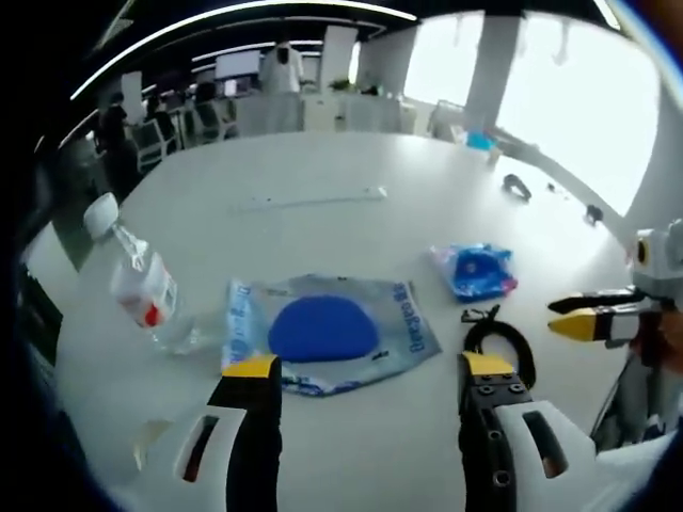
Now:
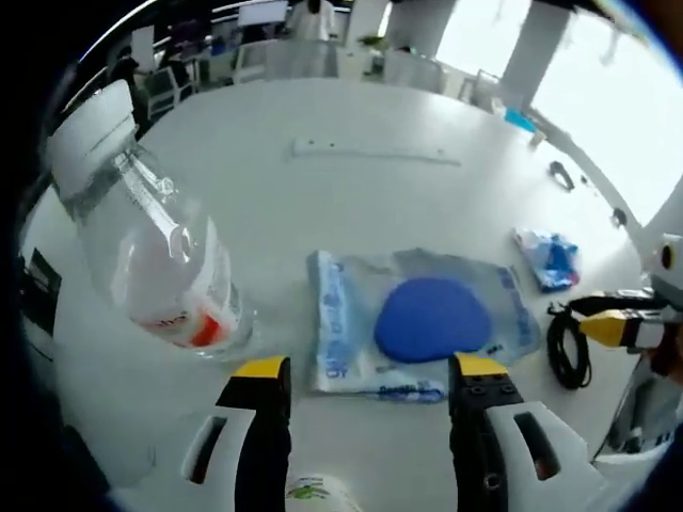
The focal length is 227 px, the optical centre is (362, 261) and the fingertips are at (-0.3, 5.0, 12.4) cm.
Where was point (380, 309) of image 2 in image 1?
[273, 322]
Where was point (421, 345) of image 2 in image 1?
[304, 349]
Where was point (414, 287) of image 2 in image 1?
[302, 304]
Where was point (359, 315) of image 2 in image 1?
[258, 326]
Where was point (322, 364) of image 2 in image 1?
[226, 353]
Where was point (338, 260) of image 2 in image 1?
[247, 286]
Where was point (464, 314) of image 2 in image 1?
[349, 324]
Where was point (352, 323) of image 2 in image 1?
[253, 332]
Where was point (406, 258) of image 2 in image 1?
[299, 282]
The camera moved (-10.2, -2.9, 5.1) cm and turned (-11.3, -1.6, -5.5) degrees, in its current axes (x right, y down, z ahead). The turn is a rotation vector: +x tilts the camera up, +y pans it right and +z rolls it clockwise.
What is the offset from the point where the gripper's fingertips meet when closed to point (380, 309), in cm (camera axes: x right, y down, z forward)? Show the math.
In image 1: (273, 322)
Lens distortion: too large to triangulate
Depth by eye ≈ 17.6 cm
Right of the camera = (x - centre x) × depth / focal length = (380 - 362) × 17.6 / 227 = 1.4 cm
Down from the camera = (y - centre y) × depth / focal length = (309 - 261) × 17.6 / 227 = 3.7 cm
From the fingertips = (right, down, depth) - fingertips = (1.4, 3.7, 17.6) - (-0.3, 5.0, 12.4) = (1.7, -1.3, 5.2) cm
Would the fingertips close on that exact spot? no
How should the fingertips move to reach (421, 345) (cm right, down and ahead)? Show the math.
In image 1: (304, 349)
Lens distortion: too large to triangulate
Depth by eye ≈ 16.3 cm
Right of the camera ≈ 4.5 cm
Down from the camera ≈ 6.4 cm
From the fingertips = (right, down, depth) - fingertips = (4.5, 6.4, 16.3) - (-0.3, 5.0, 12.4) = (4.8, 1.4, 3.9) cm
Would the fingertips close on that exact spot? no
